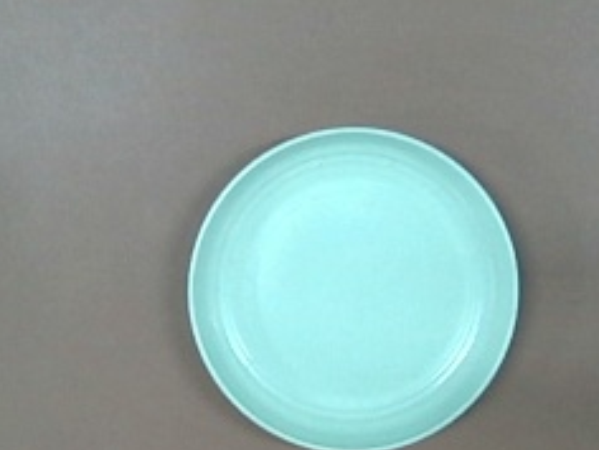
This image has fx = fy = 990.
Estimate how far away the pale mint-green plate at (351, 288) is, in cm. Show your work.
True size ≈ 19.8 cm
Edges: (189, 291), (516, 291)
Apparent size = 516 - 189 = 327 px
Depth = focal length · true size / apparent size = 990 · 19.8 / 327 = 59.9 cm
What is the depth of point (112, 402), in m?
0.631
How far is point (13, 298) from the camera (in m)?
0.622
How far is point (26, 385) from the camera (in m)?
0.630
